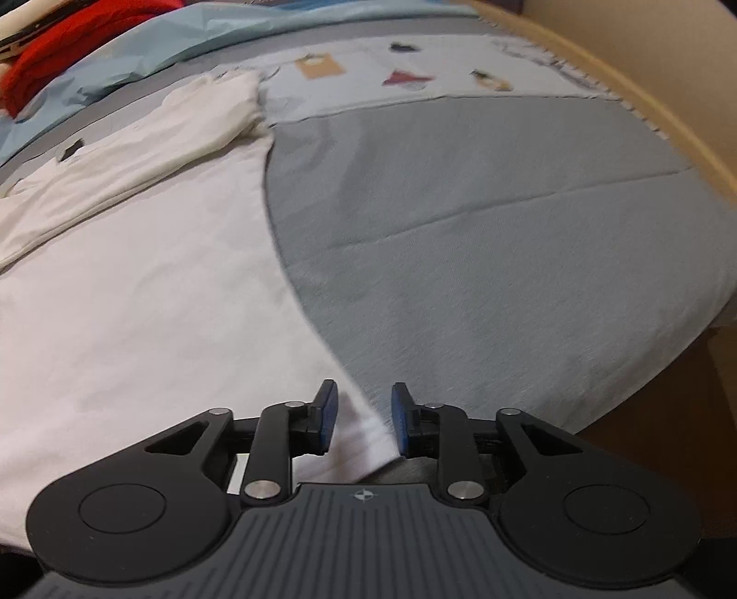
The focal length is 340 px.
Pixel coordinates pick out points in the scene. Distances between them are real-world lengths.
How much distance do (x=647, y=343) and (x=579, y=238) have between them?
0.344 feet

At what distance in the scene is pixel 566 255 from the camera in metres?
0.237

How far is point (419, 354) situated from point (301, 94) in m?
0.370

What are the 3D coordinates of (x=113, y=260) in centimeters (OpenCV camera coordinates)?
(-21.9, -4.3, 24.0)

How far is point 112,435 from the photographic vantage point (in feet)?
0.550

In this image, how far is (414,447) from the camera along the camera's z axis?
0.296 ft

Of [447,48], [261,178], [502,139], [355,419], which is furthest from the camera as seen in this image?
[447,48]

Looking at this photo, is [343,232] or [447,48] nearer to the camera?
[343,232]

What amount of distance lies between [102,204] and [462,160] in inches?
14.60

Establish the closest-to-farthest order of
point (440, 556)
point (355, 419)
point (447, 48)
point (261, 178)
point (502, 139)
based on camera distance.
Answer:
point (440, 556)
point (355, 419)
point (261, 178)
point (502, 139)
point (447, 48)

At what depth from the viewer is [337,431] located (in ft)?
0.548

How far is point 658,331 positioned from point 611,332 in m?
0.058

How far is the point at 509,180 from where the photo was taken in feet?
0.925

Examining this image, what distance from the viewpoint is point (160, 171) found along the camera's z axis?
11.27 inches

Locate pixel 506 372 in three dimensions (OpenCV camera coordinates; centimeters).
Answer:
(8.3, 3.7, 19.0)

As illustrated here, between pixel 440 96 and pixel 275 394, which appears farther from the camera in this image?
pixel 440 96

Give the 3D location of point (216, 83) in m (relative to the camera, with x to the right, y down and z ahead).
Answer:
(-0.194, -0.295, 0.349)

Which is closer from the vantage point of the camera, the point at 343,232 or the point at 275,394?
the point at 275,394

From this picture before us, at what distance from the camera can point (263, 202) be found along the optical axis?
0.261 m

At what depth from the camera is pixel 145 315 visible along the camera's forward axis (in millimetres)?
212

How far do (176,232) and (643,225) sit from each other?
0.443 m

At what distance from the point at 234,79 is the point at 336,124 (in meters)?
0.161

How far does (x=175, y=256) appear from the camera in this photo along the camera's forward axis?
23.8cm
